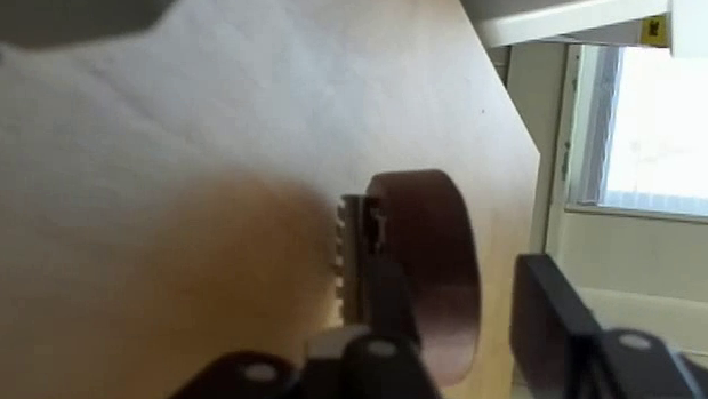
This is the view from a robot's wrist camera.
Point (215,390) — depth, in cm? 11.4cm.
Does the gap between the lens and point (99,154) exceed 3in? yes
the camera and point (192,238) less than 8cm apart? no
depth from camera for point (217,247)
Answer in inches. Estimated at 6.5in.
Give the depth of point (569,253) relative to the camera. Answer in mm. I'd say 1233mm.
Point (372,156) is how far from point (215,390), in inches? Approximately 5.7in.
